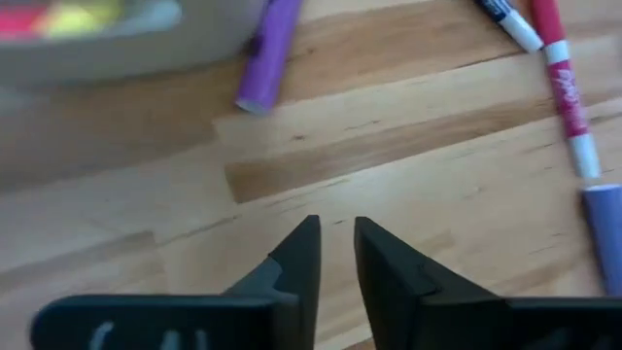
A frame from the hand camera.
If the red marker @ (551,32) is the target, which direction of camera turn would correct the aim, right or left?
right
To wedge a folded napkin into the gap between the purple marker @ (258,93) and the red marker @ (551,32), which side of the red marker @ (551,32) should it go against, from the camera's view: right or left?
left
